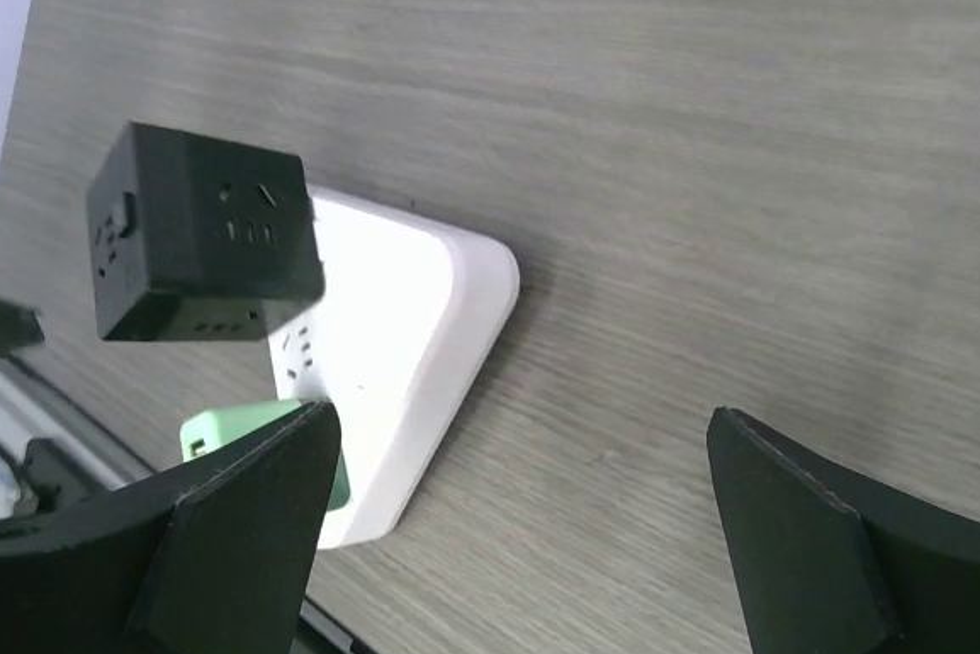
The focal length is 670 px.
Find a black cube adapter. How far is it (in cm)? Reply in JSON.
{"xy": [199, 219], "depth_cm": 21.5}
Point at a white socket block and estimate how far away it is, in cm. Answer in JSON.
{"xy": [396, 342], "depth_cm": 21.7}
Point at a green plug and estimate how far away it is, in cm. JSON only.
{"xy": [211, 430], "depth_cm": 20.8}
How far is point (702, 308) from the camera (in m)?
0.210
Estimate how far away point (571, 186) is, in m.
0.236
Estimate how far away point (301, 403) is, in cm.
23.6
